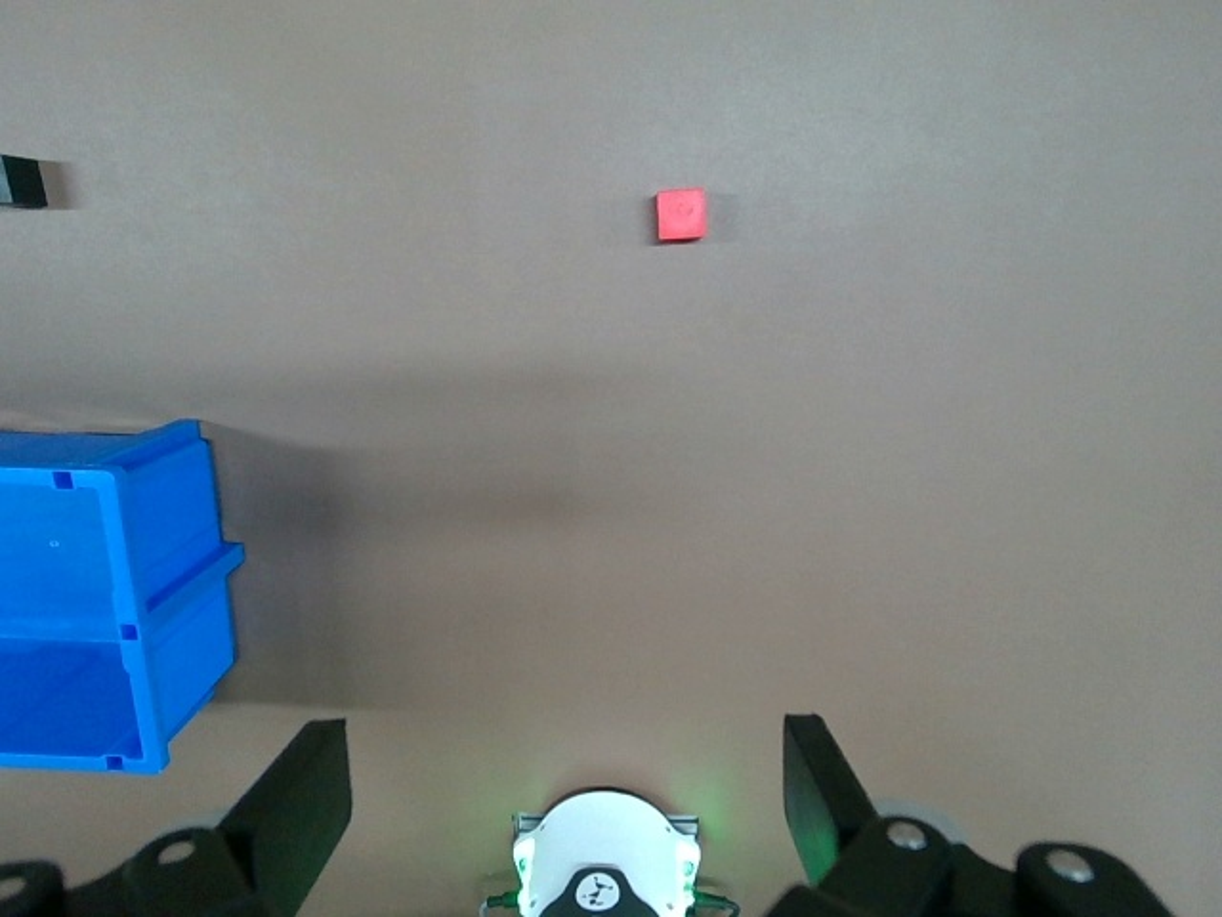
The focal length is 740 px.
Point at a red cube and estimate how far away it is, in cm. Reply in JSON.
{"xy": [682, 214], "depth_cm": 55.6}
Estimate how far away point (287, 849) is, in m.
0.121
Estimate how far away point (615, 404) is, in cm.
62.3
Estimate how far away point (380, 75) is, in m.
0.557
